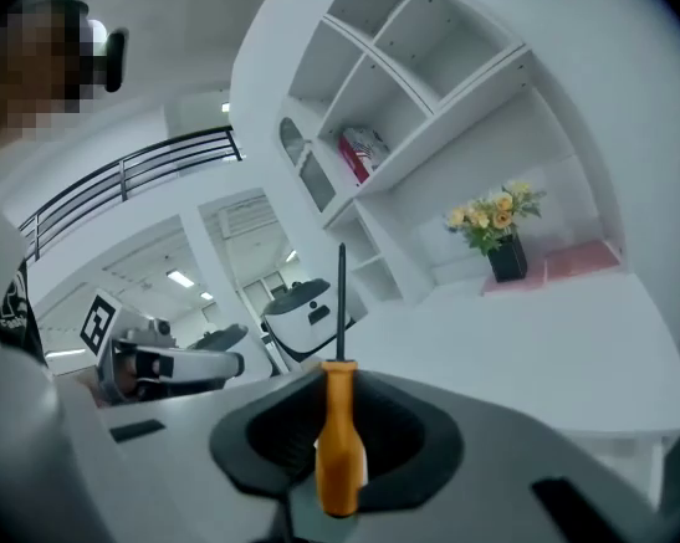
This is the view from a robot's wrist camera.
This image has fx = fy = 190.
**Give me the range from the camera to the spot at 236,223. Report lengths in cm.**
Approx. 278.9 centimeters.

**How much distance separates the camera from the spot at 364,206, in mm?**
Approx. 737 millimeters.

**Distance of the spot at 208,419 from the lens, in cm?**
Approx. 5.0 centimeters.

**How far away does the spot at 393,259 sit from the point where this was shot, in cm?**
Approx. 74.5 centimeters.

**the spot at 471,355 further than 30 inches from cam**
No.

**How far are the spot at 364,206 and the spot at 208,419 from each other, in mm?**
Approx. 771 millimeters.

